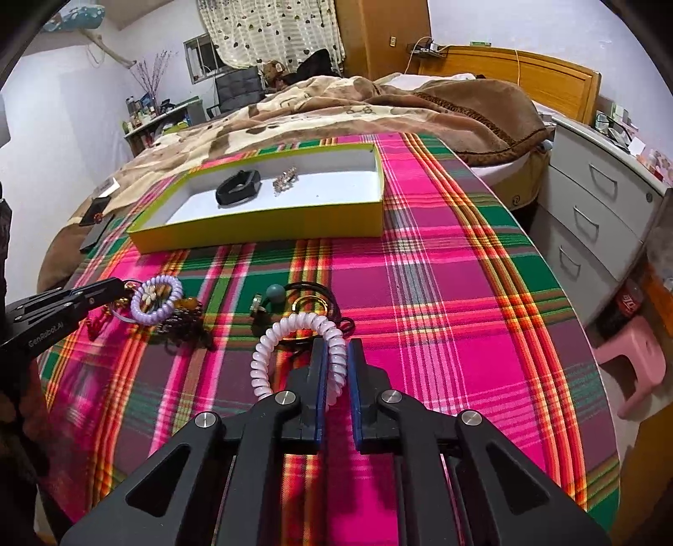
Question: What is the depth value of point <247, 326> (inches)? Number only.
Answer: 6.4

Question: What is the depth value of point <326, 77> (inches)? Number only.
Answer: 45.1

Question: What is the depth value of point <380, 144> (inches)? Number only.
Answer: 14.6

Question: What is the depth value of point <251, 166> (inches)? Number only.
Answer: 12.4

Question: What is the depth value of point <542, 245> (inches)? Number only.
Answer: 25.8

Question: What is the depth value of point <352, 62> (inches)? Number only.
Answer: 65.6

Question: Estimate the real-world distance between point <326, 77> and point <352, 62>. (Unit: inches) Number only.
Answer: 37.3

Question: Compute the depth of point <142, 413> in camera coordinates. (Unit: inches) Number only.
Answer: 4.7

